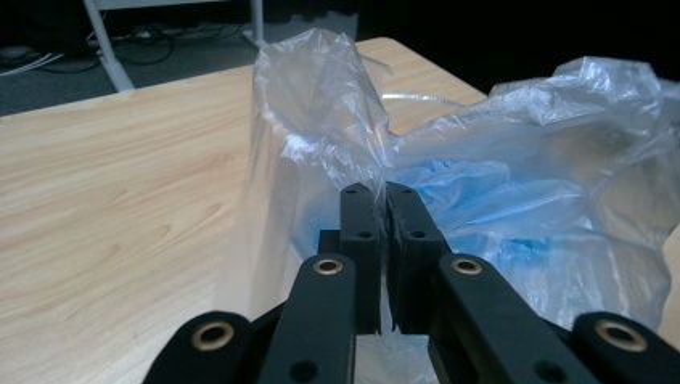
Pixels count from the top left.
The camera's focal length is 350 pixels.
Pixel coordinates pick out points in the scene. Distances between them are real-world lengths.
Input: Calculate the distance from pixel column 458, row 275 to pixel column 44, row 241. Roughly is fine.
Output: Looks like 350 mm.
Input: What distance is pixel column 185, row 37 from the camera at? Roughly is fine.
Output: Close to 1896 mm.
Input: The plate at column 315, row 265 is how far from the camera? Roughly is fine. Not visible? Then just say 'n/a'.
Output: n/a
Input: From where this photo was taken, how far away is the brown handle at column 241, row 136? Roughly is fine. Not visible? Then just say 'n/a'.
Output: n/a
